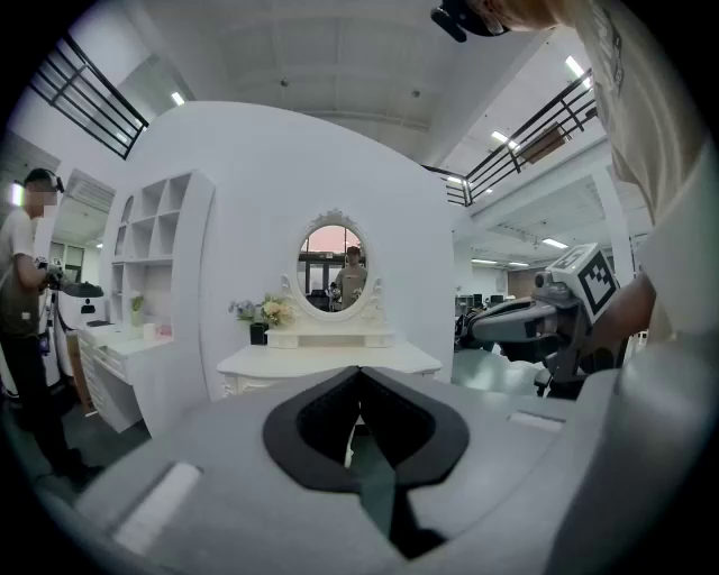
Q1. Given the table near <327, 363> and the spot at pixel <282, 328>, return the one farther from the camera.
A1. The spot at pixel <282, 328>

